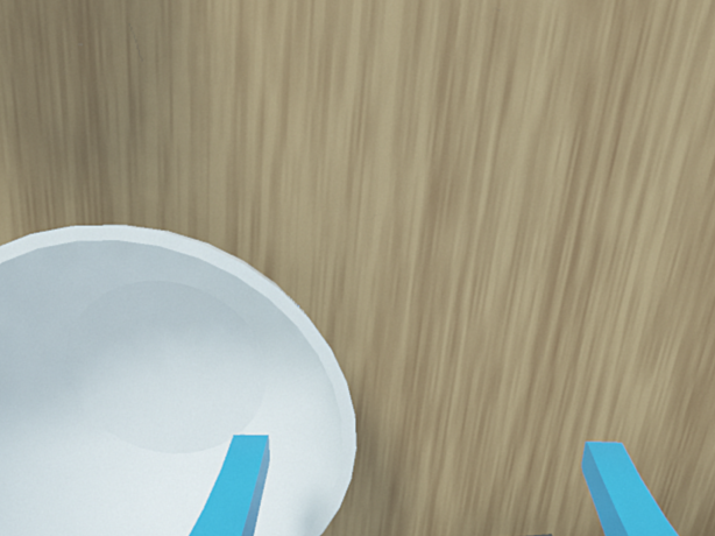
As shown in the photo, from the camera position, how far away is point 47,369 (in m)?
0.181

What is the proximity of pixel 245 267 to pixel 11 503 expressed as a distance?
0.090 metres

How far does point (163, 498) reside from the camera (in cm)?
19.0

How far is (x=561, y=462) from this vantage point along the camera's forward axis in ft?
0.644

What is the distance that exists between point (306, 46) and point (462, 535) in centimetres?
14.2

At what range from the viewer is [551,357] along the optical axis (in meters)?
0.184

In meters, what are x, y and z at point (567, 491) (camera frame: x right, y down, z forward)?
(0.059, 0.063, 0.200)

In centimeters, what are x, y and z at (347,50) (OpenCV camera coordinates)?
(-0.2, -4.7, 15.6)

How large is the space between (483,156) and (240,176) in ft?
0.186

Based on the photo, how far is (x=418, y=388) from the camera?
18.8cm

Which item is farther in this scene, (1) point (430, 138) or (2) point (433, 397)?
(2) point (433, 397)

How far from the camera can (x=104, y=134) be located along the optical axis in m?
0.165

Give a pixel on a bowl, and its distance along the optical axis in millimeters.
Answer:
[139,401], 187 millimeters

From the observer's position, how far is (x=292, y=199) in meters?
0.169

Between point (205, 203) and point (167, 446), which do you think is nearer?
point (205, 203)

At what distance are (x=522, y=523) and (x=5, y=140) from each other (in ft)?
0.553

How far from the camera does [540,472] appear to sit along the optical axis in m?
0.198
